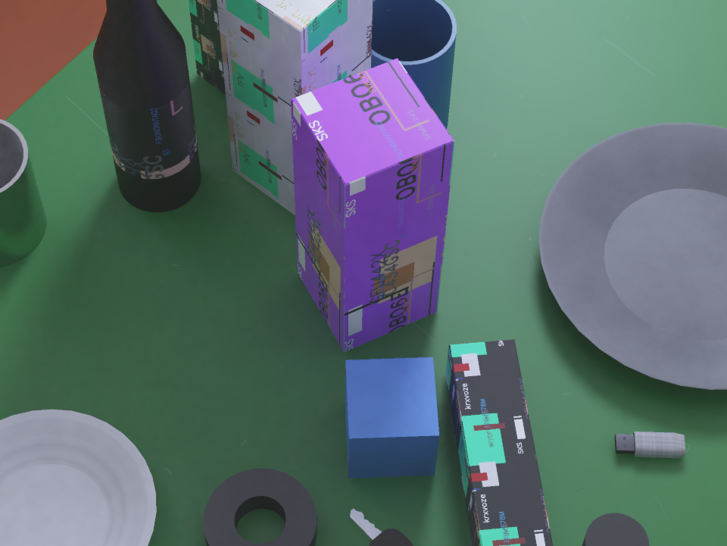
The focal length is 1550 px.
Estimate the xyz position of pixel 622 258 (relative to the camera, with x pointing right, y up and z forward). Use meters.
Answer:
(0.182, 0.010, 1.088)

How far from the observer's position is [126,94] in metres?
1.00

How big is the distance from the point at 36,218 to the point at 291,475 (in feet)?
0.85

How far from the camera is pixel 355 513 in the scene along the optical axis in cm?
98.1

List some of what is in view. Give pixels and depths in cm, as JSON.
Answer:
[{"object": "block", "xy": [391, 417], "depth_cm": 95.9}, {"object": "USB stick", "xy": [651, 444], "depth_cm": 100.2}]

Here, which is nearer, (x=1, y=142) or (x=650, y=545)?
(x=650, y=545)

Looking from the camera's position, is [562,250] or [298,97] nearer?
[298,97]

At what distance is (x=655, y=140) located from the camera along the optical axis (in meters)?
1.13

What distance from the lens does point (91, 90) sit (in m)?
1.17

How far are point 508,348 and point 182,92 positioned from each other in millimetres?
272

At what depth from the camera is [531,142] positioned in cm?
114.8

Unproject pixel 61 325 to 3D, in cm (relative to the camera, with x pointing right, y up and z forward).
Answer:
(-20.5, -3.6, 105.6)

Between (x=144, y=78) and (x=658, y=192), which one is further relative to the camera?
(x=658, y=192)

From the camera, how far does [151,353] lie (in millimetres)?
1046

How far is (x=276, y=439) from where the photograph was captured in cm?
101.1

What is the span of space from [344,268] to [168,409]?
161 mm

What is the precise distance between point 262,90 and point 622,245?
0.28 m

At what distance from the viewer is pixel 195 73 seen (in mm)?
1181
